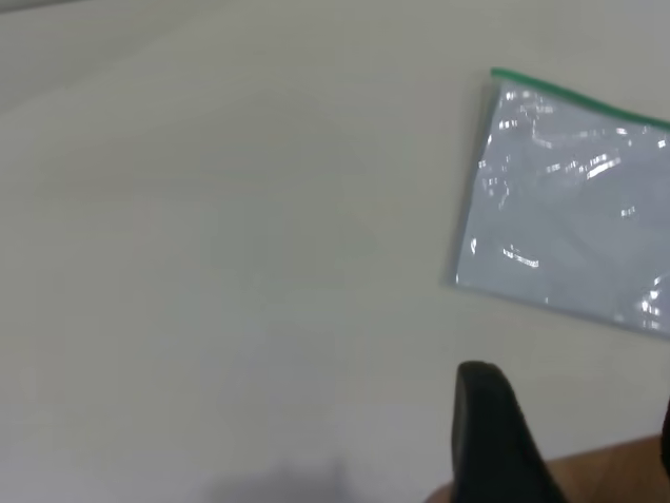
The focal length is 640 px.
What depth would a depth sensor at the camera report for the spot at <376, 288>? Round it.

63 centimeters

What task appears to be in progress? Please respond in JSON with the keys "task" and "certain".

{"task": "possibly approaching a plastic bag to pick it up", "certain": false}

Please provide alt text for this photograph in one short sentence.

A shiny plastic bag with a green top edge lies on a pale surface near black gripper fingers.

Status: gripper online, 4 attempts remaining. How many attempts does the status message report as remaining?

4 attempts

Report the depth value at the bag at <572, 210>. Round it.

66 centimeters

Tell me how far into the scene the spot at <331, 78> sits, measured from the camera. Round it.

70 centimeters

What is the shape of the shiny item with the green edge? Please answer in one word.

Rectangular

